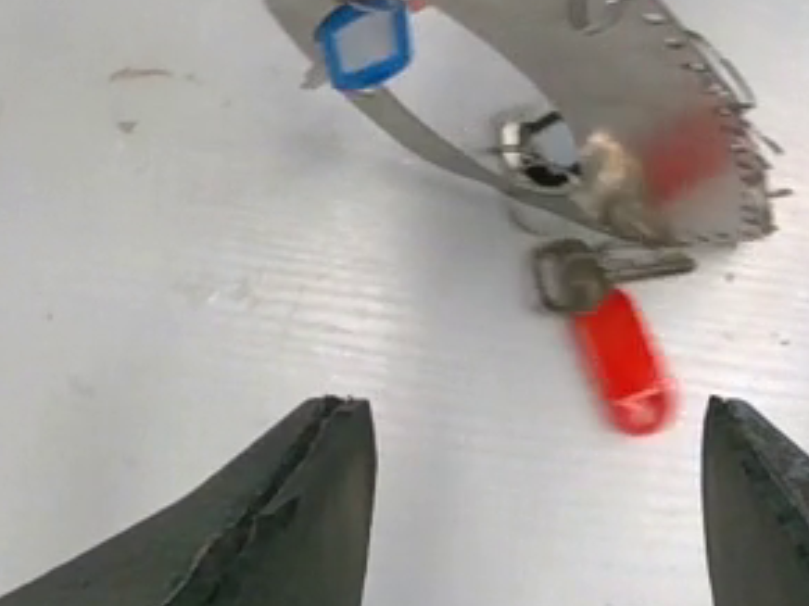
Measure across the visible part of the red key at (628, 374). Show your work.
Physical size ≈ 4.2 cm
Edges: (598, 309), (655, 430)
Size in pixels = √((655 − 598)² + (430 − 309)²) = 134 px
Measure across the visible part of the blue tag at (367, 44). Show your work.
Physical size ≈ 2.0 cm
Edges: (322, 52), (410, 37)
Size in pixels = √((410 − 322)² + (52 − 37)²) = 89 px
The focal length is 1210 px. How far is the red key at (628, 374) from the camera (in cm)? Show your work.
Depth = focal length × physical size / size in pixels = 1210 × 4.2 / 134 = 37.9 cm
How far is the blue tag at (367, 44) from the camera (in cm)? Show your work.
Depth = focal length × physical size / size in pixels = 1210 × 2.0 / 89 = 27.2 cm
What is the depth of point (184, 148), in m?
0.36
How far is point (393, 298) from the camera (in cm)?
36.8
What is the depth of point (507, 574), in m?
0.37
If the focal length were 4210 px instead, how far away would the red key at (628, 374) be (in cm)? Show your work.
Depth = focal length × physical size / size in pixels = 4210 × 4.2 / 134 = 132.0 cm
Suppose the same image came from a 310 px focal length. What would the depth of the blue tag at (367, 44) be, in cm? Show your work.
Depth = focal length × physical size / size in pixels = 310 × 2.0 / 89 = 7.0 cm
